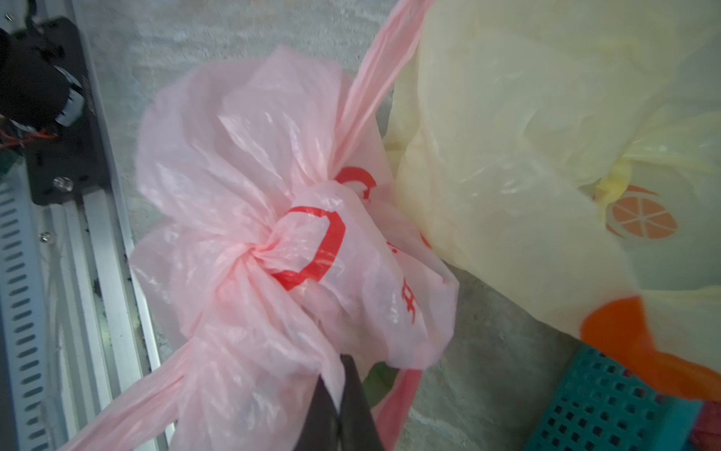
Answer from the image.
### How far is the surface at (342, 379) from me, looking through this camera?
[a] 51 millimeters
[b] 118 millimeters
[c] 78 millimeters
[c] 78 millimeters

### What's the depth of the surface at (117, 392) in this frame?
[a] 461 millimeters
[b] 223 millimeters
[c] 108 millimeters
[b] 223 millimeters

### Which one is closer to the lens, the surface at (492, 348) or the surface at (61, 23), in this image?
[a] the surface at (61, 23)
[b] the surface at (492, 348)
[b] the surface at (492, 348)

### Is the camera more than 450 millimeters away from the surface at (365, 27)?
[a] Yes
[b] No
[b] No

### What's the distance to the surface at (166, 29) from the camera position?
[a] 277 millimeters
[b] 142 millimeters
[a] 277 millimeters

### Looking at this photo, what's the depth of the surface at (182, 53)?
[a] 273 millimeters
[b] 434 millimeters
[a] 273 millimeters

